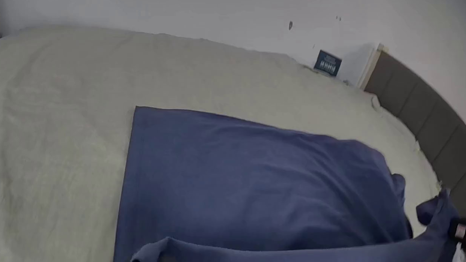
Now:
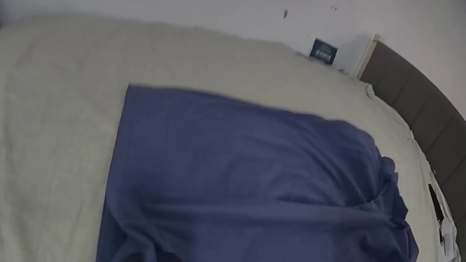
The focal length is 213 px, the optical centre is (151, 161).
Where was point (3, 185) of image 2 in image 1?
[1, 224]
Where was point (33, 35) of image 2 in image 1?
[33, 48]
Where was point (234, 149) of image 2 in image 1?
[251, 180]
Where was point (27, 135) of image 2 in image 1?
[26, 165]
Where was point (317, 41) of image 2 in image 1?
[322, 52]
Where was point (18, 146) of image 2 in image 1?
[17, 178]
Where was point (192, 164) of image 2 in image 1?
[209, 201]
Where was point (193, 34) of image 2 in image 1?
[198, 48]
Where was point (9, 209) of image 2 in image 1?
[10, 253]
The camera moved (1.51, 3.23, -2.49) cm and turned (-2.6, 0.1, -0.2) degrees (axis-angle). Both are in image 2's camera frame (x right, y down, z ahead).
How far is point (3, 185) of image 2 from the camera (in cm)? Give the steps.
Match in image 1: (1, 224)
Lens distortion: too large to triangulate
Depth ≈ 22.6 cm
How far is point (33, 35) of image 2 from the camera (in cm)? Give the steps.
Match in image 1: (33, 48)
Lens distortion: too large to triangulate
Depth ≈ 60.9 cm
